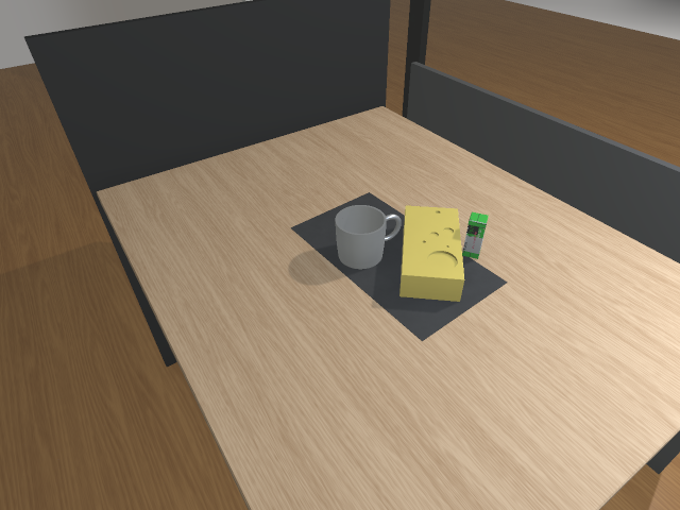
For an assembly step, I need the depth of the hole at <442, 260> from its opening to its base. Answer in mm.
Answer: 5
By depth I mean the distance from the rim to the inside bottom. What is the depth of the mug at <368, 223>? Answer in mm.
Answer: 83
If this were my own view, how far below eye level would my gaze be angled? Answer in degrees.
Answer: 40
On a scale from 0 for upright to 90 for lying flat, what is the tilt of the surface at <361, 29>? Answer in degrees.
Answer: 0
